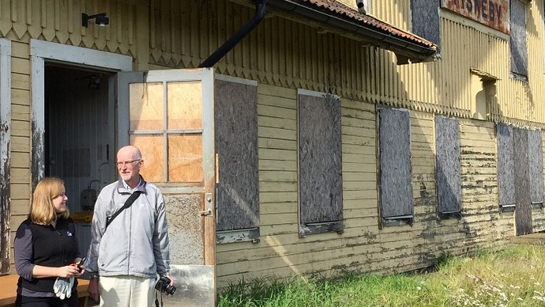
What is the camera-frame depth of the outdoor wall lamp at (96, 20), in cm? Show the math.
Opposite edges: (81, 20), (109, 19)
Physical size across the line of sight ≈ 25.2 cm
Size in pixels = √((109 − 81)² + (20 − 19)²) = 28 px
Focal length ≈ 700 px
Depth = focal length × physical size ÷ size in pixels = 700 × 25.2 ÷ 28 = 630.0 cm
